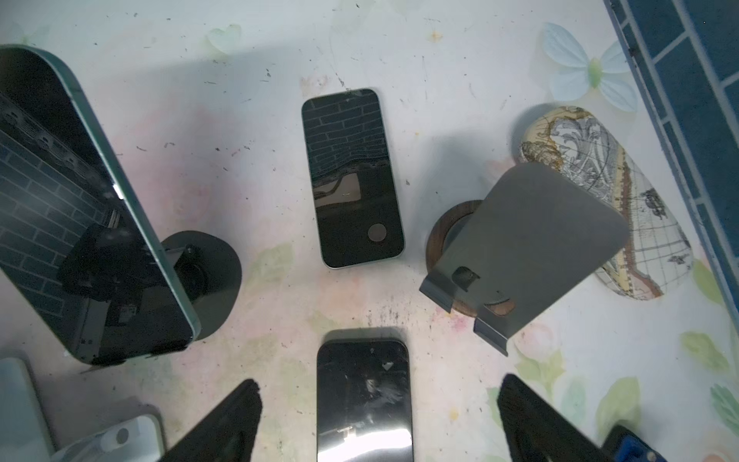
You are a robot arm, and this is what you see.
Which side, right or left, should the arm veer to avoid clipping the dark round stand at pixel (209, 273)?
right
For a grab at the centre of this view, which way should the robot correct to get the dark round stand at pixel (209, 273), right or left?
left
